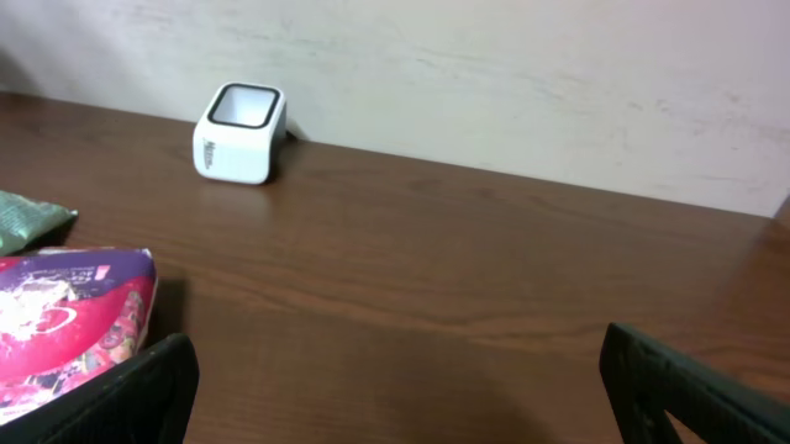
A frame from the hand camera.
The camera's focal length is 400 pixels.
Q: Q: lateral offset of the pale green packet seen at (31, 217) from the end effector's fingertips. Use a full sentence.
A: The arm's lateral step to align the jaws with the pale green packet seen at (31, 217) is 0.295 m left.
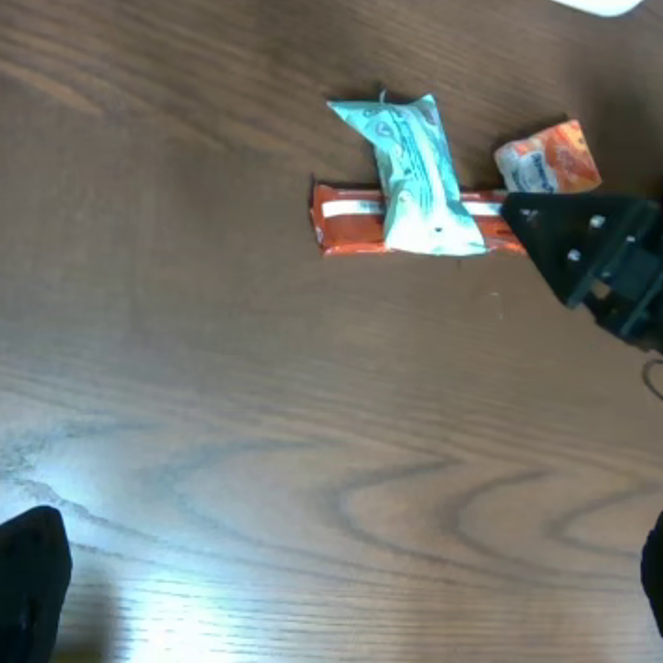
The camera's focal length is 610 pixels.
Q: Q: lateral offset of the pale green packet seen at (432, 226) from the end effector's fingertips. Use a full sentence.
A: The arm's lateral step to align the jaws with the pale green packet seen at (432, 226) is 0.050 m right.
